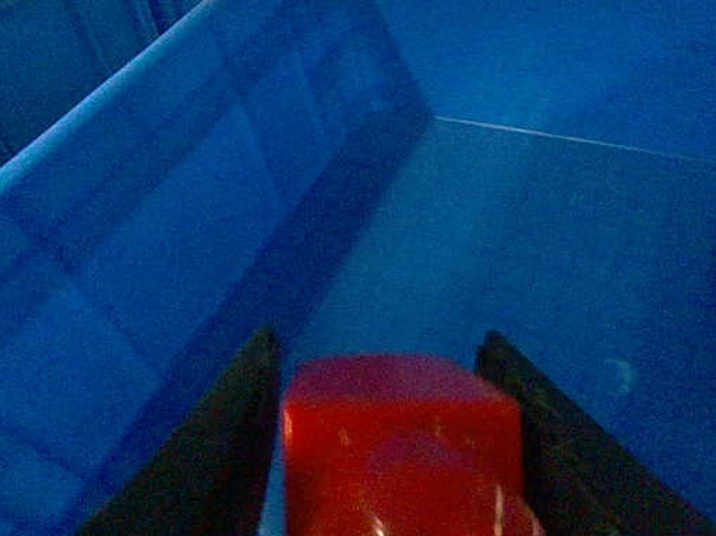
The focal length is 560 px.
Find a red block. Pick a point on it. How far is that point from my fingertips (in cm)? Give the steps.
Where the fingertips would meet: pixel (373, 341), depth ≈ 10.1 cm
Red block: pixel (399, 444), depth ≈ 7.4 cm
Forward = object depth − fingertip depth = 7.4 − 10.1 = -2.7 cm
Right of the fingertips ≈ 0.1 cm
Down from the fingertips ≈ 0.8 cm
Distance = √(forward² + right² + down²) = √((-2.7)² + 0.1² + 0.8²) = 2.8 cm
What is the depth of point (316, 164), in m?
0.42
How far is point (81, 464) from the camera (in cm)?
28.6
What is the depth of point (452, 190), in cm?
39.1
